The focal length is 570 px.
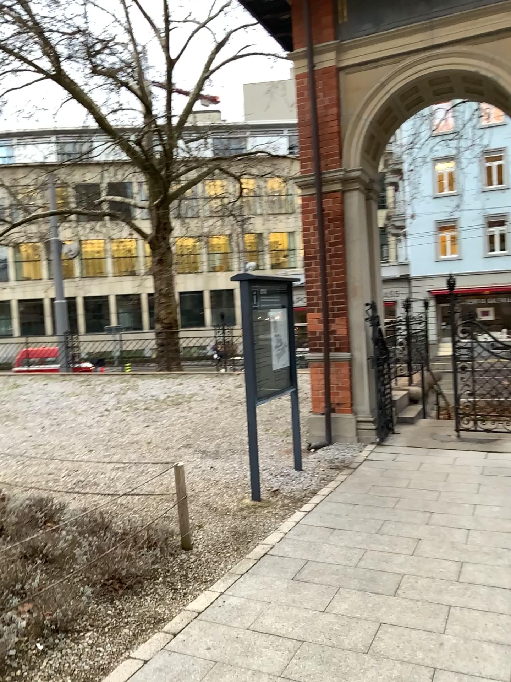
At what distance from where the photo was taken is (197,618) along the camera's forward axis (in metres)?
2.90

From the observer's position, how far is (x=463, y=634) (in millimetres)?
2672

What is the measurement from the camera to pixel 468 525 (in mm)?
4074

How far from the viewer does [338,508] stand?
455cm

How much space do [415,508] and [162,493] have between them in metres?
2.07

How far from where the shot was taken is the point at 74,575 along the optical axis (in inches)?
121

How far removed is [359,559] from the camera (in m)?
3.54

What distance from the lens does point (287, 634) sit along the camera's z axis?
107 inches

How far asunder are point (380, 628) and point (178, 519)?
60.2 inches

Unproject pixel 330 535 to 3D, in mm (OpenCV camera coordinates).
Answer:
(531, 1416, 3975)

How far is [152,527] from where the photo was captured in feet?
11.7

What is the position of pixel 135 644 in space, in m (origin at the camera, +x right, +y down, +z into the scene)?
(-0.56, 1.47, 2.69)

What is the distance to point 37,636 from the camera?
276 centimetres

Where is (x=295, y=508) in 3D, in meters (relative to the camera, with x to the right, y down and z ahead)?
(0.33, 1.43, 4.62)
